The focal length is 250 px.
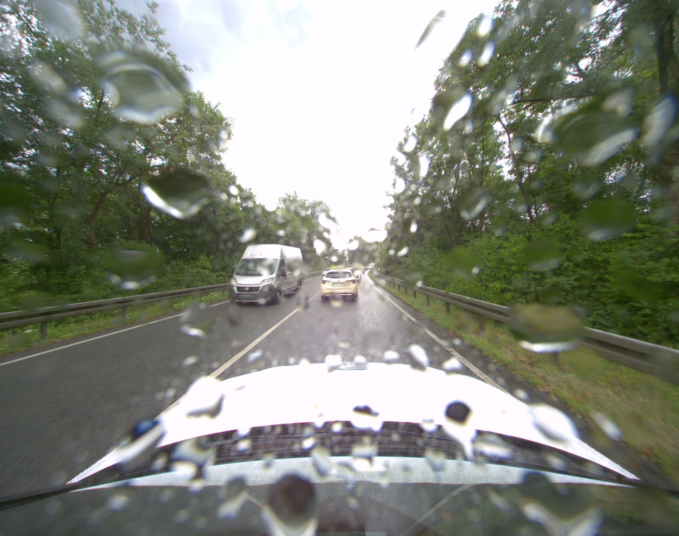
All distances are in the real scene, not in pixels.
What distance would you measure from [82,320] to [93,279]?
1.74 meters

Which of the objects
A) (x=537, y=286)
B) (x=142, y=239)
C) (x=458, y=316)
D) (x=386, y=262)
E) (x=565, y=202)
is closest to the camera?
(x=537, y=286)

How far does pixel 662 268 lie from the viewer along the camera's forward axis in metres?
4.60

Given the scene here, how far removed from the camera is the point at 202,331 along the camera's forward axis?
20.2 ft

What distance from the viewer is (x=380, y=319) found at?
7.41 m

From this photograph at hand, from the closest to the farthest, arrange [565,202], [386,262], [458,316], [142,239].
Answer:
[458,316] → [565,202] → [142,239] → [386,262]

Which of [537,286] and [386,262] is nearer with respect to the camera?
[537,286]

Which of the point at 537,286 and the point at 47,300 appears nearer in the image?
the point at 537,286

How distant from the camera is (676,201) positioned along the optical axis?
5524 mm

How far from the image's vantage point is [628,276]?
15.7 feet

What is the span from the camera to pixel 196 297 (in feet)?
45.2

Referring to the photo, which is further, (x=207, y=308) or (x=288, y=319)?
(x=207, y=308)

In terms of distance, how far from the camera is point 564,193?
881cm

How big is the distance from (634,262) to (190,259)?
2087 cm

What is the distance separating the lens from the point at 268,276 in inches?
443

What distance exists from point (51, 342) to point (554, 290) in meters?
11.3

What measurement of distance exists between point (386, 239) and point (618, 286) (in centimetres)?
3465

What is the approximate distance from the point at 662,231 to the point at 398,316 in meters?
5.74

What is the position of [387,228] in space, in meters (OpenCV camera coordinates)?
(5.46, -4.67, 32.01)

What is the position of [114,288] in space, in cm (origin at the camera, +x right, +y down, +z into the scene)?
(-966, 92, 1067)

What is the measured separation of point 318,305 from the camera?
10.5m

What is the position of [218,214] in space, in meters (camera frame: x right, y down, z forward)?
(-8.72, -3.56, 17.67)

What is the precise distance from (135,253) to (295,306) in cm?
902
